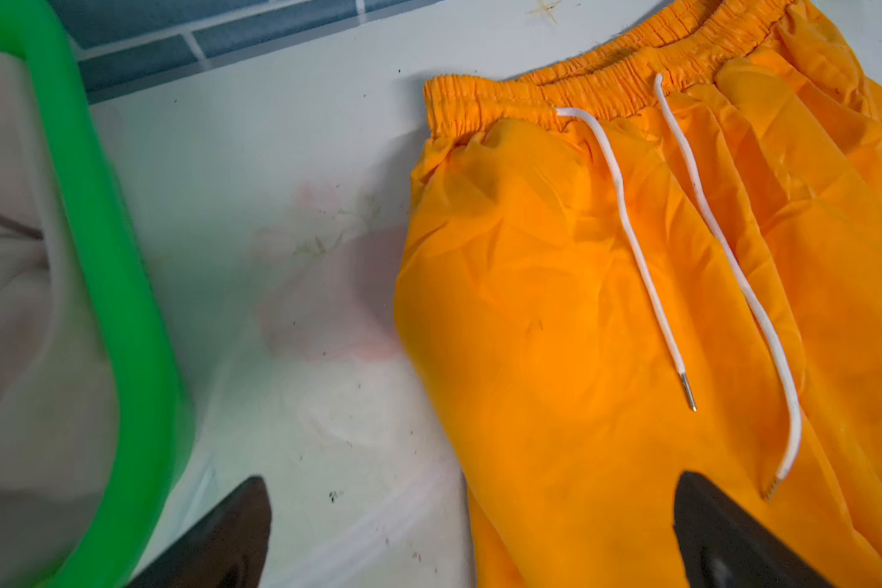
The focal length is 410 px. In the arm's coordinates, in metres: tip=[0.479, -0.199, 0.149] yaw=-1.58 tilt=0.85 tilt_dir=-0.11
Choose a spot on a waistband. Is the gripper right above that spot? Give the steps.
Waistband: pixel (630, 70)
Spot straight below the gripper: (436, 455)
Gap right in the picture ≈ 0.133 m
Gap up in the picture ≈ 0.237 m
Picture right, in the arm's axes = (cos(yaw), sin(yaw)) = (cos(-1.58), sin(-1.58)) = (-0.009, -1.000)
Picture up, in the arm's axes = (-sin(yaw), cos(yaw)) = (1.000, -0.009)
Move = gap right × picture right + gap up × picture up = 0.133 × (-0.009, -1.000) + 0.237 × (1.000, -0.009) = (0.236, -0.135) m
Target = tip + move = (0.479, -0.199) + (0.236, -0.135) = (0.715, -0.334) m
Length of the move = √(0.236² + (-0.135)²) = 0.272 m
Lined up (within 0.02 m)? 0.272 ≥ 0.02, so no
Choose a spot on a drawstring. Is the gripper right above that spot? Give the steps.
Drawstring: pixel (644, 270)
Spot straight below the gripper: (436, 455)
Gap right in the picture ≈ 0.122 m
Gap up in the picture ≈ 0.094 m
Picture right, in the arm's axes = (cos(yaw), sin(yaw)) = (cos(-1.58), sin(-1.58)) = (-0.009, -1.000)
Picture up, in the arm's axes = (-sin(yaw), cos(yaw)) = (1.000, -0.009)
Move = gap right × picture right + gap up × picture up = 0.122 × (-0.009, -1.000) + 0.094 × (1.000, -0.009) = (0.093, -0.123) m
Target = tip + move = (0.479, -0.199) + (0.093, -0.123) = (0.572, -0.322) m
Length of the move = √(0.093² + (-0.123)²) = 0.154 m
Lined up (within 0.02 m)? 0.154 ≥ 0.02, so no
